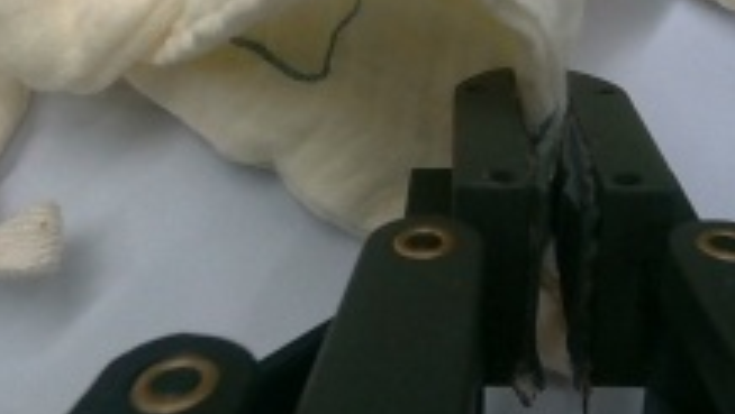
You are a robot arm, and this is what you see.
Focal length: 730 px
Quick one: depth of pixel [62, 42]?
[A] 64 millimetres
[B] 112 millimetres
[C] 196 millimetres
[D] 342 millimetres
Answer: B
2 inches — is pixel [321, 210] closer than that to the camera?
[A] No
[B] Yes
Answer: A
